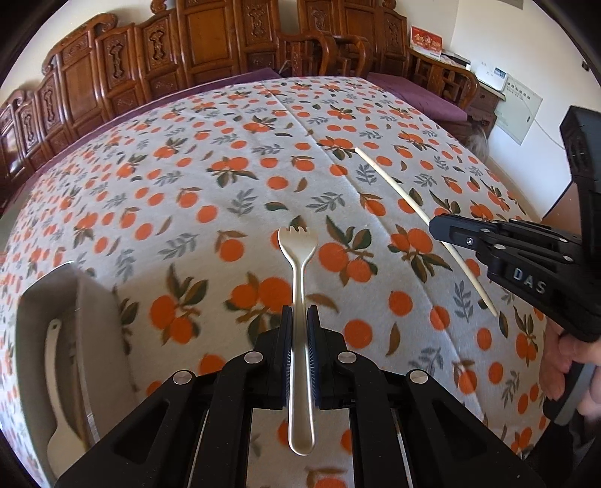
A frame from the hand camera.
Is the surface at (123, 373) at a shallower depth than the pale chopstick? (Y/N)
If it isn't there, say n/a. -> Y
Report the depth value at the orange-patterned tablecloth @ (210, 142). Use millimetres. If it isn't there, say n/a. -> Somewhere near 272 mm.
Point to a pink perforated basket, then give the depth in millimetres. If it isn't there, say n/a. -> n/a
From the camera, how far is the cream spork @ (298, 270)? Use millimetres. If it isn't there, say n/a. -> Maybe 138 mm.
